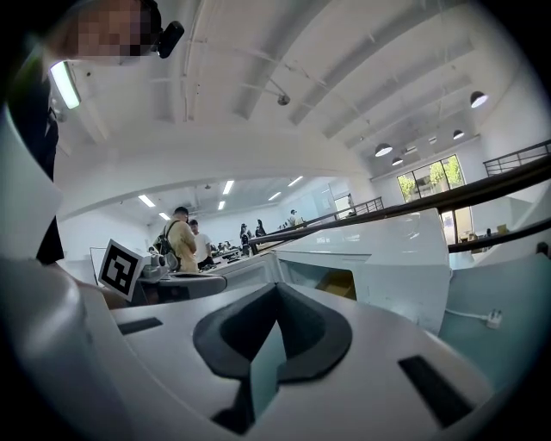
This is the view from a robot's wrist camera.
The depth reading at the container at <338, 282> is 0.42 meters.
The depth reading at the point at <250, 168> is 2.38 meters.
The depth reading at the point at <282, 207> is 5.81 meters.
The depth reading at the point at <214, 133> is 2.10 meters.
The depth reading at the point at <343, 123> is 3.23 meters.
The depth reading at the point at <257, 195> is 5.39 meters.
